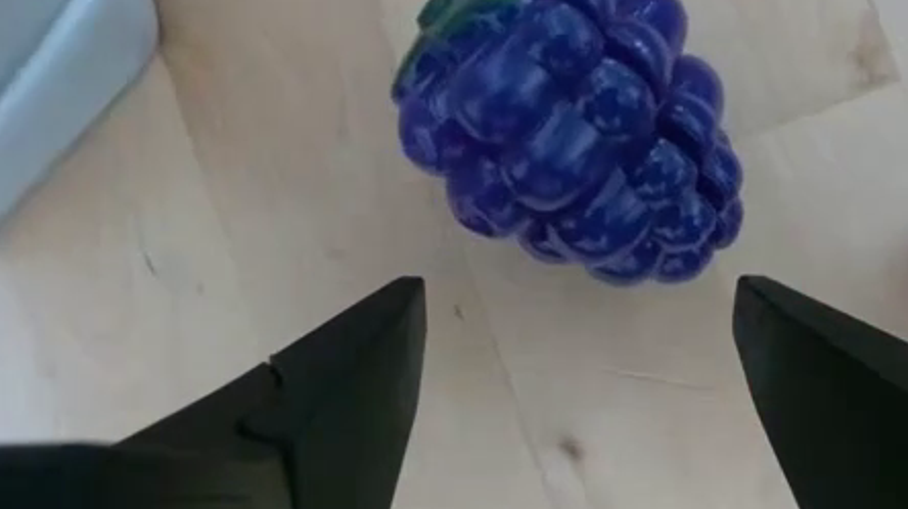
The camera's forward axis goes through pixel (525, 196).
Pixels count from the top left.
What is the position of the dark purple toy berry in millimeters, measured from the camera along the axes x forward, y left, z up?
(97, -6, 13)
